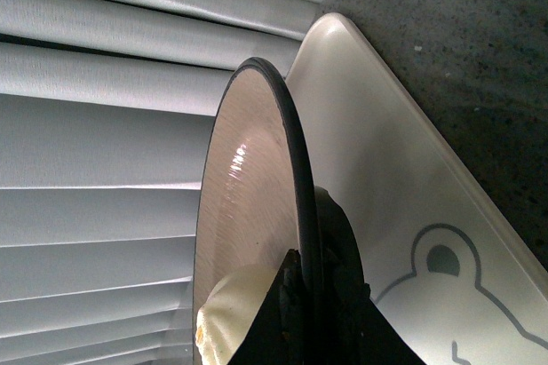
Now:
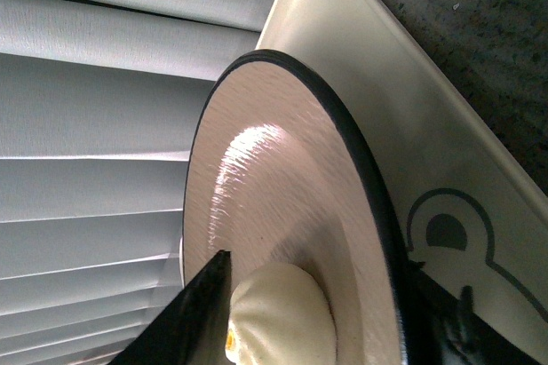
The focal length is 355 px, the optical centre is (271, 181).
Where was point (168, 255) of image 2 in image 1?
[189, 278]
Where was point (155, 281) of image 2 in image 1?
[177, 304]
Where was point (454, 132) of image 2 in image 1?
[447, 178]
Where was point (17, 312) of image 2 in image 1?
[46, 330]
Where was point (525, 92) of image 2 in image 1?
[501, 148]
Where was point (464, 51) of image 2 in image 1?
[455, 111]
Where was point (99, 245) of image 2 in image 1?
[126, 267]
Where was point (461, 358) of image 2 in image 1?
on the gripper
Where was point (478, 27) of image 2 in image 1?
[465, 93]
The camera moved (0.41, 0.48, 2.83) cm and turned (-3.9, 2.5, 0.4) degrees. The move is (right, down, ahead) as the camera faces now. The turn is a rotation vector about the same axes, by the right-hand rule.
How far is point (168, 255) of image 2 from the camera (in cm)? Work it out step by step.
Match in image 1: (189, 278)
Lens distortion: small
With the camera's turn undone = (189, 278) rotated by (3.9, -2.5, -0.4) degrees = (175, 254)
Shift in x = 175 - 168 = 7 px, too small to triangulate
Depth ≈ 59.2 cm
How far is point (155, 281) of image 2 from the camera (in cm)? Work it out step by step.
Match in image 1: (177, 304)
Lens distortion: small
With the camera's turn undone = (177, 304) rotated by (3.9, -2.5, -0.4) degrees = (163, 280)
Shift in x = 163 - 155 = 8 px, too small to triangulate
Depth ≈ 69.4 cm
